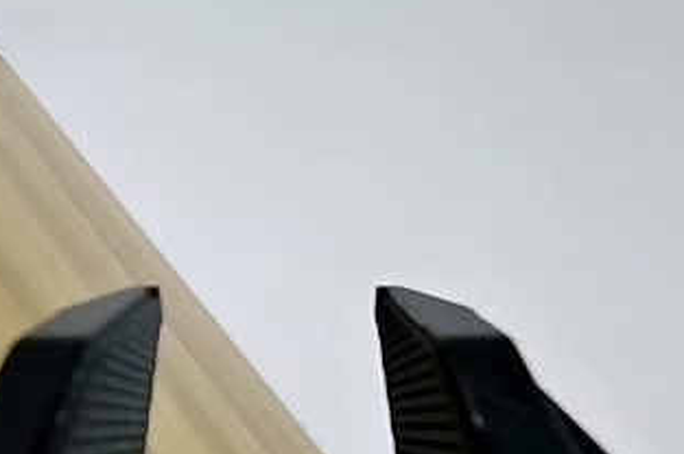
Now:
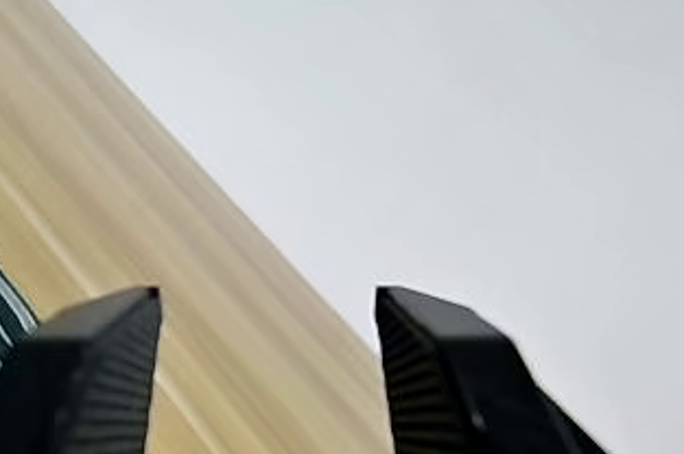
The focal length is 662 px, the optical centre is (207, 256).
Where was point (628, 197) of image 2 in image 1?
[567, 329]
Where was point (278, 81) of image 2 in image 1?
[242, 189]
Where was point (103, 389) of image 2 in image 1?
on the gripper
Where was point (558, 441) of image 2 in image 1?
on the gripper
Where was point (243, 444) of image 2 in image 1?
out of view
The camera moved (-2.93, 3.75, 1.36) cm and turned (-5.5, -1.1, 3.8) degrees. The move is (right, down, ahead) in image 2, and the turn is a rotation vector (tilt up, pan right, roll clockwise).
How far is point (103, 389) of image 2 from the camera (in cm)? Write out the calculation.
In image 1: it moves with the camera, so can't triangulate
Estimated depth ≈ 7.3 cm
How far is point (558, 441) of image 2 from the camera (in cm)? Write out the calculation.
In image 1: it moves with the camera, so can't triangulate
Estimated depth ≈ 6.3 cm
